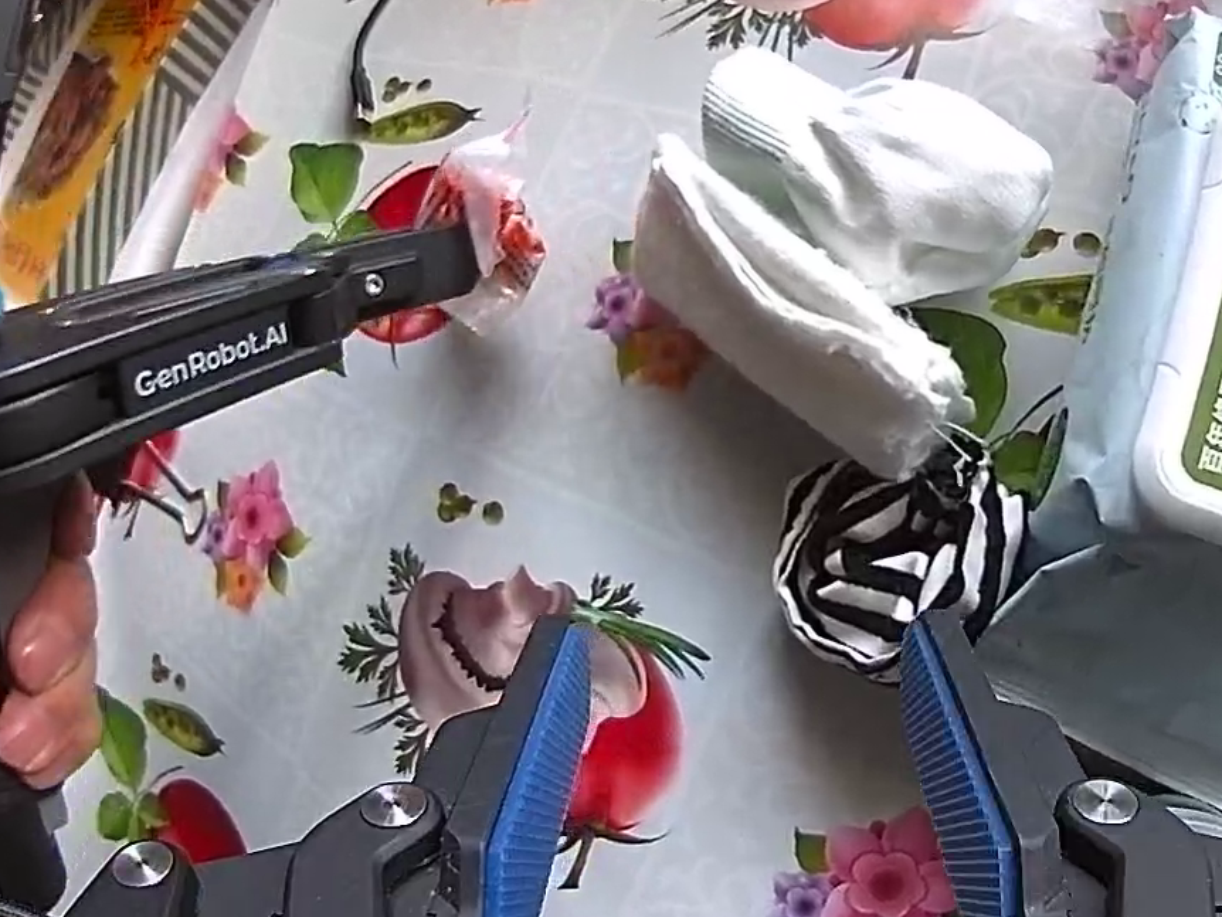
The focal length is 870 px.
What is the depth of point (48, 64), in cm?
43.6
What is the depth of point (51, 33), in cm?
43.0
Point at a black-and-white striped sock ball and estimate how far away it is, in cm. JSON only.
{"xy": [889, 547], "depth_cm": 19.6}
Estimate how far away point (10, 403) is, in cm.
9.8
